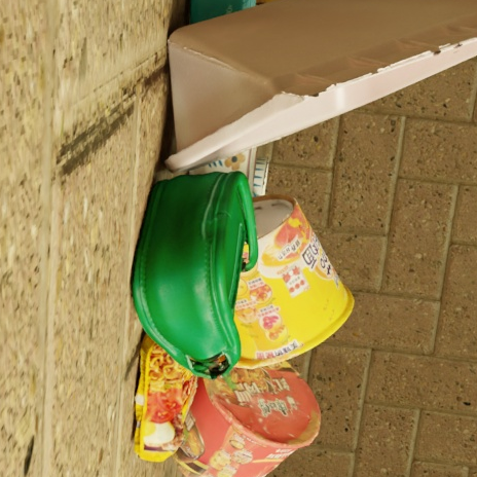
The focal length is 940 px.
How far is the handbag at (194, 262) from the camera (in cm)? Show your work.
Edge pixels: (233, 171), (196, 376)
Physical span ≈ 15.1 cm
Span in the image = √((233 − 196)² + (376 − 171)²) = 208 px
Distance = focal length × physical span ÷ span in the image = 940 × 15.1 ÷ 208 = 68.2 cm
